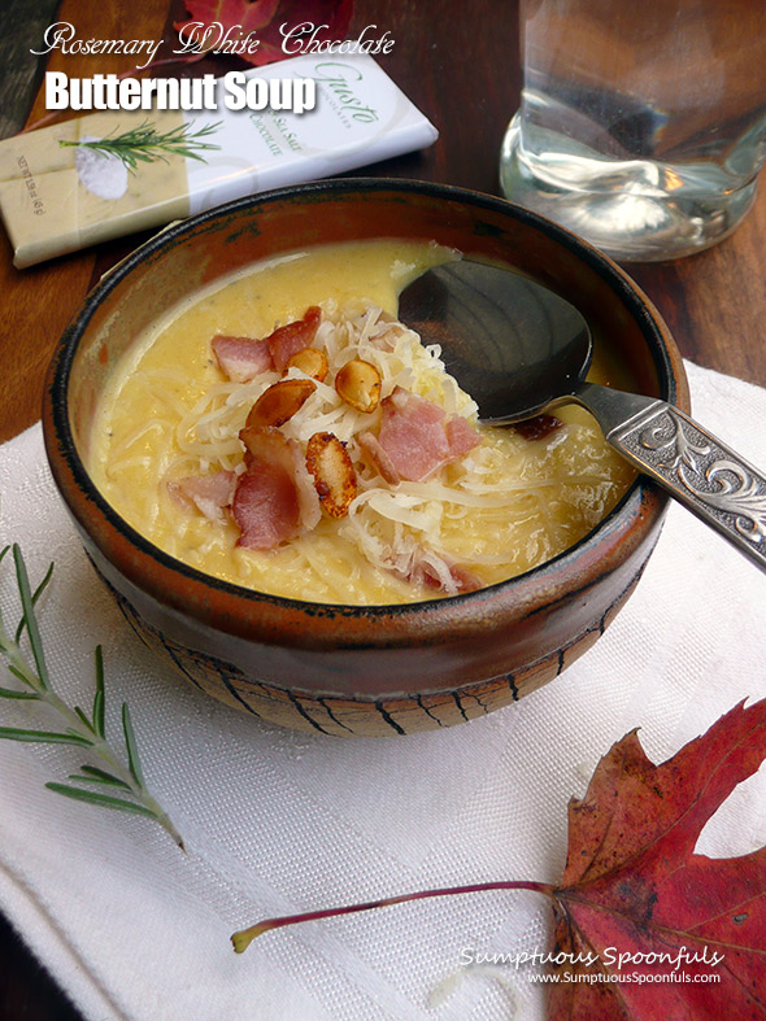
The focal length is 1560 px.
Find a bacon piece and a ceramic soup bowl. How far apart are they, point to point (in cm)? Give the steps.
Bacon piece: at (275, 489), depth ≈ 34.4 cm
Ceramic soup bowl: at (356, 641), depth ≈ 30.1 cm
Gap across the image ≈ 3.5 cm
Depth gap = 34.4 - 30.1 = 4.3 cm
Total distance = sqrt(gap across the image^2 + depth gap^2) = sqrt(3.5^2 + 4.3^2) = 5.5 cm
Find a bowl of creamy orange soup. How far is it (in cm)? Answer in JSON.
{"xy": [345, 461], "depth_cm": 34.6}
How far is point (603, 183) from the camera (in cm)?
48.7
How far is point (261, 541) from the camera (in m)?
0.341
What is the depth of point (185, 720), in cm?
36.0
